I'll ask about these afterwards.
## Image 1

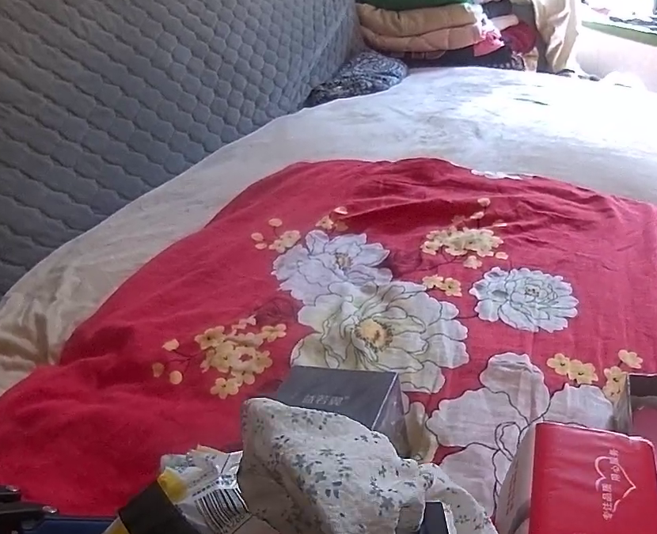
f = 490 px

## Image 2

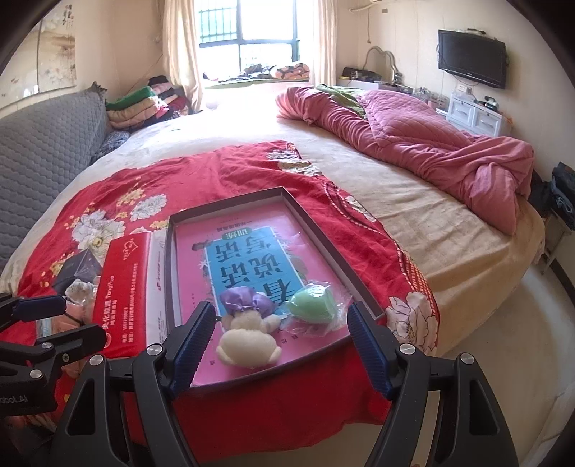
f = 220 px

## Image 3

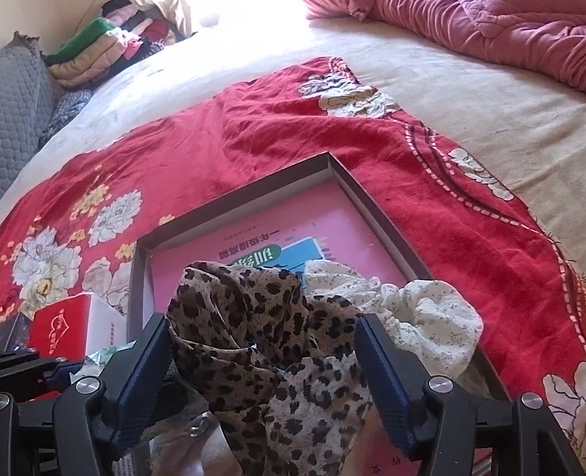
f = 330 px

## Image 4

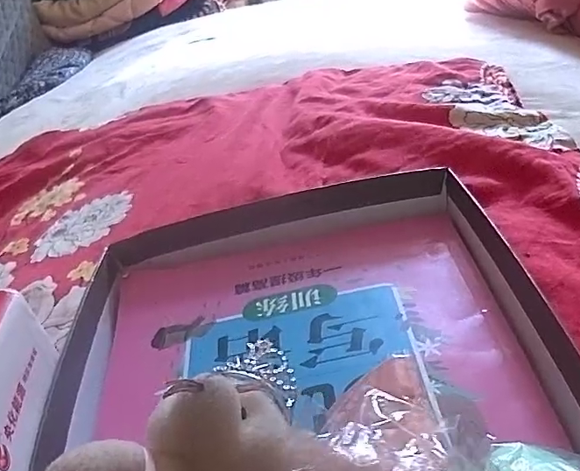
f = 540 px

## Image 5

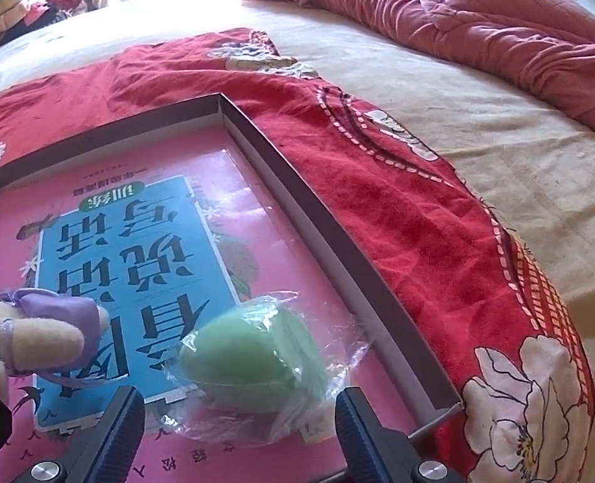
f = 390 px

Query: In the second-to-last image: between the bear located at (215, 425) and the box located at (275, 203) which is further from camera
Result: The box
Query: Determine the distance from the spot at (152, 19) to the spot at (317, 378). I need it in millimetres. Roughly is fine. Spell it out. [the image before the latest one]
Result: One thousand eight hundred eighty-eight millimetres
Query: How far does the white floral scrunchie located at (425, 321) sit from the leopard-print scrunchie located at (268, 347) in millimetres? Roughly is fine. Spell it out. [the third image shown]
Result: Eighty-three millimetres
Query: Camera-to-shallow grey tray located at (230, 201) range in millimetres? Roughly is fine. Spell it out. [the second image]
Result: Three hundred ninety-nine millimetres
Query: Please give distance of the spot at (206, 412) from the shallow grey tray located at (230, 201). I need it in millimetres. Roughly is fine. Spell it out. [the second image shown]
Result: Three hundred forty-one millimetres
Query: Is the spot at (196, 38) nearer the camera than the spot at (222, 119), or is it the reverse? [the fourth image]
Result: The spot at (222, 119)
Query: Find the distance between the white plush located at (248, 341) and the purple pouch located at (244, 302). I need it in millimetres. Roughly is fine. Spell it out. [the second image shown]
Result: Forty-five millimetres
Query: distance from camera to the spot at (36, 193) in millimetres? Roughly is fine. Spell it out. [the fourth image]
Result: Six hundred millimetres
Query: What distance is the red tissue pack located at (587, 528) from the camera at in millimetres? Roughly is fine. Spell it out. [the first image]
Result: One hundred fifty-seven millimetres
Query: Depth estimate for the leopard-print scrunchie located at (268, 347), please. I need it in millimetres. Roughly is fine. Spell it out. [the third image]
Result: One hundred thirty-seven millimetres
